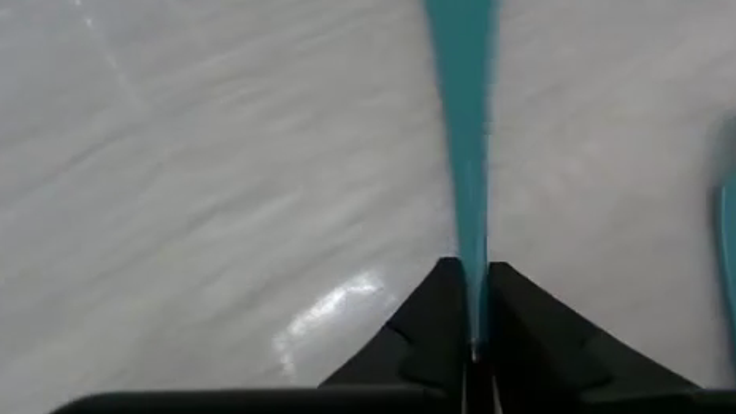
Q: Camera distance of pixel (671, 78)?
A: 10 cm
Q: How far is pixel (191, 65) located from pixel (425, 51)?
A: 5 cm
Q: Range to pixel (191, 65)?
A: 11 cm
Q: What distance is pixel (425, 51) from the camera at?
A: 10 cm
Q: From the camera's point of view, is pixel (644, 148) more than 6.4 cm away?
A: yes
